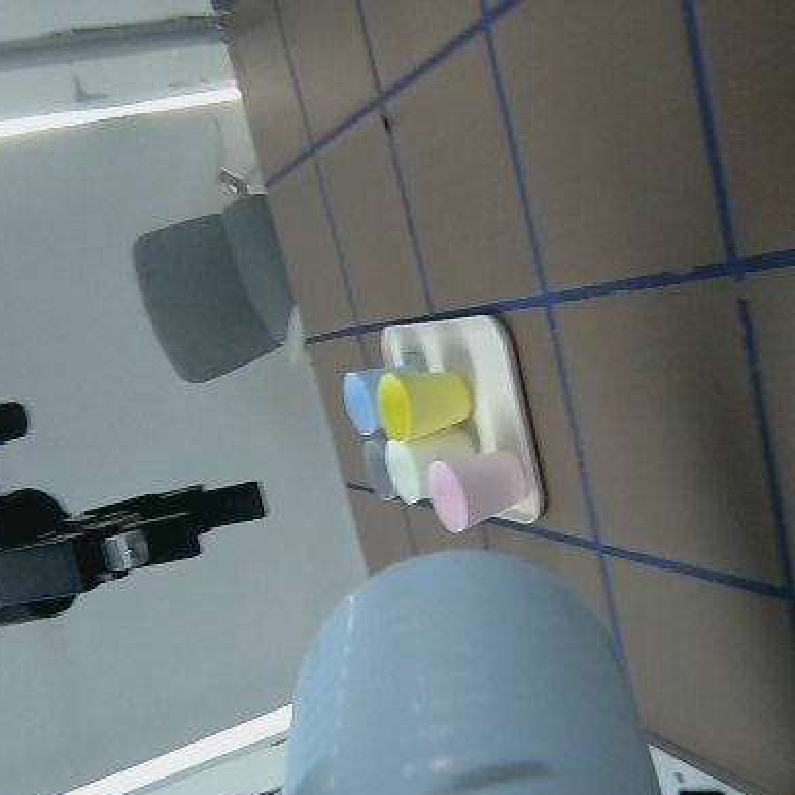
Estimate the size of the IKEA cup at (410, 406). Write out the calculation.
Physical span ≈ 10.5 cm
Opposite edges: (377, 409), (470, 402)
Apparent span = sqrt((470 - 377)^2 + (409 - 402)^2) = 93 px
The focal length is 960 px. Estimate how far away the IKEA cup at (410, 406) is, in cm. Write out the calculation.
Depth = focal length * physical span / apparent span = 960 * 10.5 / 93 = 108.4 cm
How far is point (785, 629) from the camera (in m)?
0.710
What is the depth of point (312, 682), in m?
0.166
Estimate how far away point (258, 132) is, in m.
1.427
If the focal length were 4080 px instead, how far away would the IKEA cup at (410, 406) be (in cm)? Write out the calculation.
Depth = focal length * physical span / apparent span = 4080 * 10.5 / 93 = 460.6 cm
